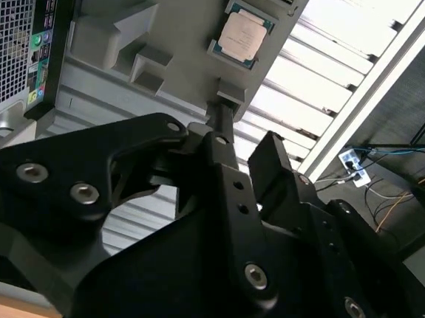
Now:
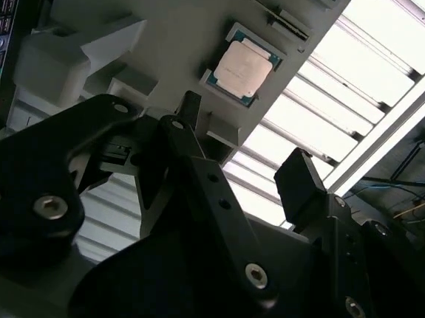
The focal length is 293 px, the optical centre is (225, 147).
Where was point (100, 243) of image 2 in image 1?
[137, 205]
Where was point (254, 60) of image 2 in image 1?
[251, 27]
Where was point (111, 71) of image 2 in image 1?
[134, 50]
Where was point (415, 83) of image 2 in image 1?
[397, 32]
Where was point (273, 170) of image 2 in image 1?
[280, 126]
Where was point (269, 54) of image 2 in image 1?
[263, 21]
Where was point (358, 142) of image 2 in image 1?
[352, 92]
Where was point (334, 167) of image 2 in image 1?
[333, 118]
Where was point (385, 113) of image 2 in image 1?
[374, 64]
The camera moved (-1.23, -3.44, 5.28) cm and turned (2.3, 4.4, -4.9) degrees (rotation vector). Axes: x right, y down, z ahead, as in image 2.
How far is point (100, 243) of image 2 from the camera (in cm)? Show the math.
Same point in image 1: (137, 205)
Lens distortion: small
With the camera's turn undone = (137, 205) rotated by (-2.3, -4.4, 4.9) degrees = (106, 210)
Parallax in y = 210 − 243 = -33 px
Pixels from centre = 210 − 147 = 63 px
Depth = (focal length × move down − pixels from centre × move ahead) ÷ parallax = (293 × (-3.44) − 63 × 5.28) ÷ (-33) = (-1007.92 − 332.64) ÷ (-33) = -1340.56 ÷ (-33) = 40.6 cm
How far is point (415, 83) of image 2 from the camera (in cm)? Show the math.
Same point in image 1: (397, 32)
Lens distortion: small
With the camera's turn undone = (397, 32) rotated by (-2.3, -4.4, 4.9) degrees = (374, 63)
Parallax in x = 374 − 415 = -41 px
Pixels from centre = 374 − 225 = 149 px
Depth = (focal length × move right − pixels from centre × move ahead) ÷ parallax = (293 × (-1.23) − 149 × 5.28) ÷ (-41) = (-360.39 − 786.72) ÷ (-41) = -1147.11 ÷ (-41) = 28.0 cm
